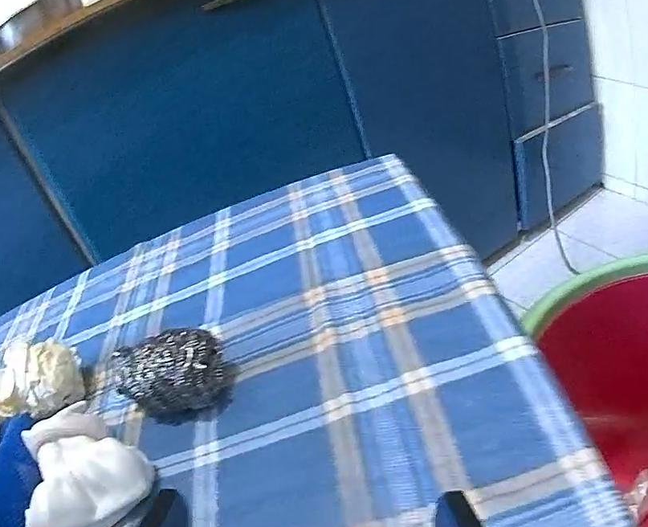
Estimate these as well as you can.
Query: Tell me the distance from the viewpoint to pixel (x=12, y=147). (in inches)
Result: 21.1 inches
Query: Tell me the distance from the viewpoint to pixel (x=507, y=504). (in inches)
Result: 6.0 inches
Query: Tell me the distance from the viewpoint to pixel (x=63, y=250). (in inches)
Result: 24.3 inches
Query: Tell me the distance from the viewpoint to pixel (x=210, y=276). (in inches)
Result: 14.0 inches
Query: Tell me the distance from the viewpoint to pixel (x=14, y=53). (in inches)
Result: 19.6 inches
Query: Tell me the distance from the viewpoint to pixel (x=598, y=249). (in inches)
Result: 43.1 inches
